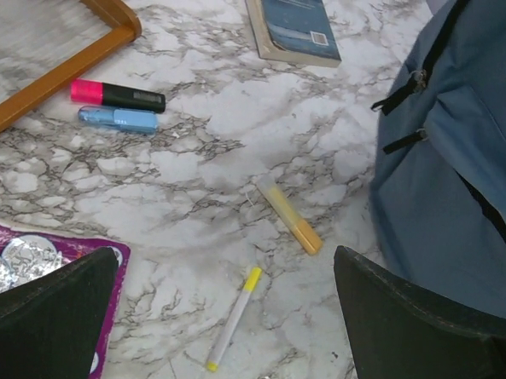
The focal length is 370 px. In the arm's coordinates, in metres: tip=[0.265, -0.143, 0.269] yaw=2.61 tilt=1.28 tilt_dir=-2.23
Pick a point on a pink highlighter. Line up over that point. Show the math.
Pink highlighter: at (118, 94)
Going straight down, the gripper lands at: (130, 315)
Offset right in the picture ≈ -0.041 m
Offset up in the picture ≈ 0.240 m
Picture right, in the arm's axes = (cos(yaw), sin(yaw)) = (cos(2.61), sin(2.61)) = (-0.862, 0.507)
Picture up, in the arm's axes = (-sin(yaw), cos(yaw)) = (-0.507, -0.862)
Move = offset right · picture right + offset up · picture up = -0.041 · (-0.862, 0.507) + 0.240 · (-0.507, -0.862) = (-0.086, -0.228) m
Target = tip + move = (0.265, -0.143) + (-0.086, -0.228) = (0.179, -0.371) m
Distance to move = √((-0.086)² + (-0.228)²) = 0.244 m
Lined up before the move (within 0.02 m)? 0.244 ≥ 0.02, so no
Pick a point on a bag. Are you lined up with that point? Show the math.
Bag: at (491, 170)
Going straight down, the gripper lands at: (130, 315)
Offset right in the picture ≈ 0.244 m
Offset up in the picture ≈ 0.100 m
Picture right, in the arm's axes = (cos(yaw), sin(yaw)) = (cos(2.61), sin(2.61)) = (-0.862, 0.507)
Picture up, in the arm's axes = (-sin(yaw), cos(yaw)) = (-0.507, -0.862)
Move = offset right · picture right + offset up · picture up = 0.244 · (-0.862, 0.507) + 0.100 · (-0.507, -0.862) = (-0.261, 0.038) m
Target = tip + move = (0.265, -0.143) + (-0.261, 0.038) = (0.004, -0.105) m
Distance to move = √((-0.261)² + 0.038²) = 0.264 m
Lined up (within 0.02 m)? 0.264 ≥ 0.02, so no
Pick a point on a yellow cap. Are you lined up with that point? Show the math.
Yellow cap: at (253, 277)
Going straight down, the gripper lands at: (130, 315)
Offset right in the picture ≈ 0.133 m
Offset up in the picture ≈ 0.047 m
Picture right, in the arm's axes = (cos(yaw), sin(yaw)) = (cos(2.61), sin(2.61)) = (-0.862, 0.507)
Picture up, in the arm's axes = (-sin(yaw), cos(yaw)) = (-0.507, -0.862)
Move = offset right · picture right + offset up · picture up = 0.133 · (-0.862, 0.507) + 0.047 · (-0.507, -0.862) = (-0.138, 0.027) m
Target = tip + move = (0.265, -0.143) + (-0.138, 0.027) = (0.127, -0.116) m
Distance to move = √((-0.138)² + 0.027²) = 0.141 m
Lined up (within 0.02 m)? 0.141 ≥ 0.02, so no
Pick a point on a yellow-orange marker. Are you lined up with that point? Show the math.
Yellow-orange marker: at (290, 217)
Going straight down, the gripper lands at: (130, 315)
Offset right in the picture ≈ 0.182 m
Offset up in the picture ≈ 0.124 m
Picture right, in the arm's axes = (cos(yaw), sin(yaw)) = (cos(2.61), sin(2.61)) = (-0.862, 0.507)
Picture up, in the arm's axes = (-sin(yaw), cos(yaw)) = (-0.507, -0.862)
Move = offset right · picture right + offset up · picture up = 0.182 · (-0.862, 0.507) + 0.124 · (-0.507, -0.862) = (-0.220, -0.015) m
Target = tip + move = (0.265, -0.143) + (-0.220, -0.015) = (0.045, -0.158) m
Distance to move = √((-0.220)² + (-0.015)²) = 0.221 m
Lined up (within 0.02 m)? 0.221 ≥ 0.02, so no
